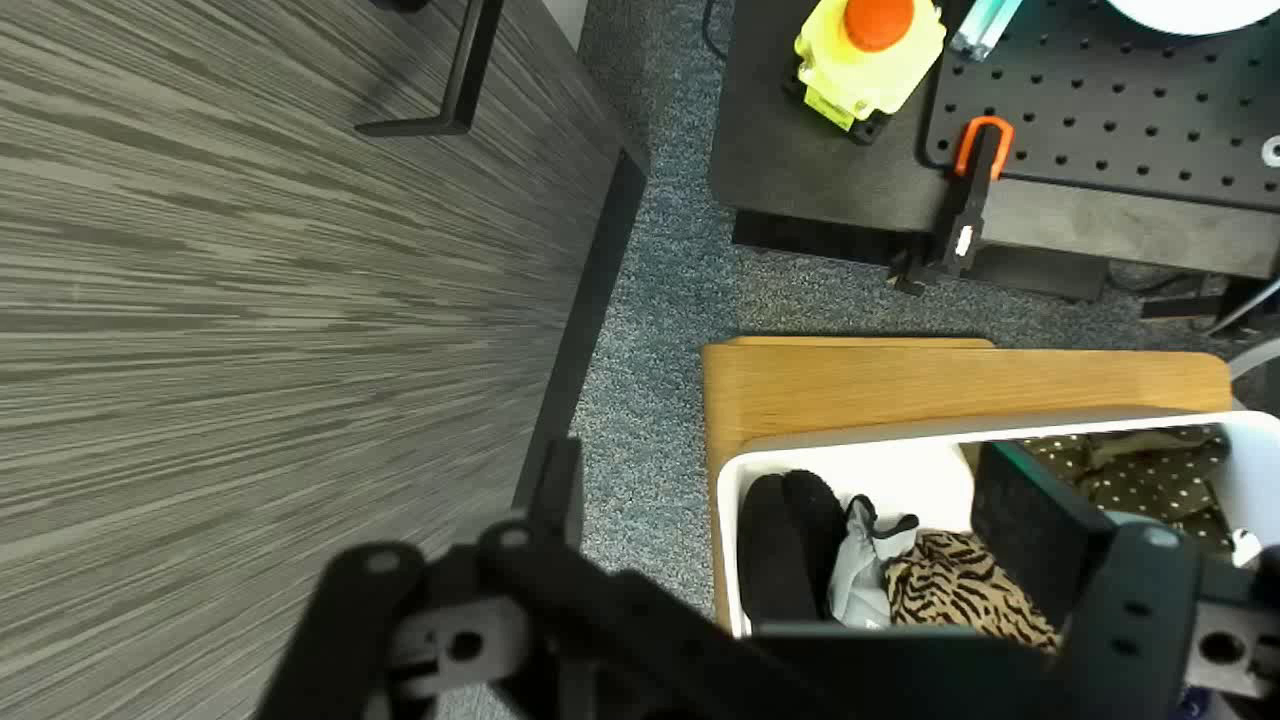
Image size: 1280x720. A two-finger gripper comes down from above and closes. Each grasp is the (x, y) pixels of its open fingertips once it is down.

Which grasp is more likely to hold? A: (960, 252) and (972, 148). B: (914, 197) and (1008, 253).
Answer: B

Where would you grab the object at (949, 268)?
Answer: [[924, 159], [1009, 246]]

